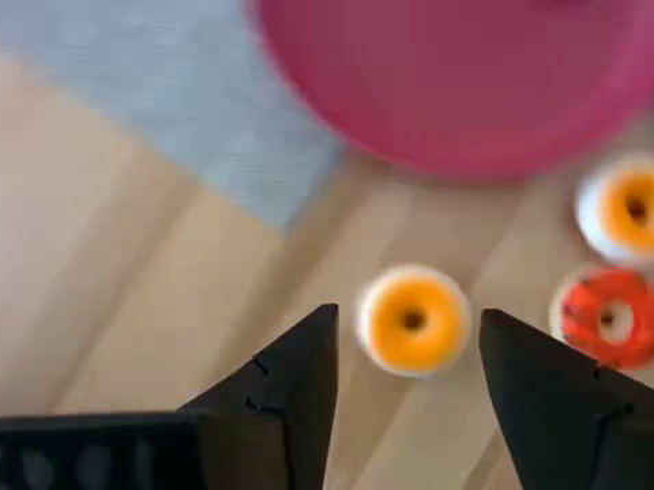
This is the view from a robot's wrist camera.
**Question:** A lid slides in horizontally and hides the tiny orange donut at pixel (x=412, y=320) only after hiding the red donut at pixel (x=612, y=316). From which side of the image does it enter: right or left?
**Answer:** right

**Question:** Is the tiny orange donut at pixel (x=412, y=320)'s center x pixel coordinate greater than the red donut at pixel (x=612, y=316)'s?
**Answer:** no

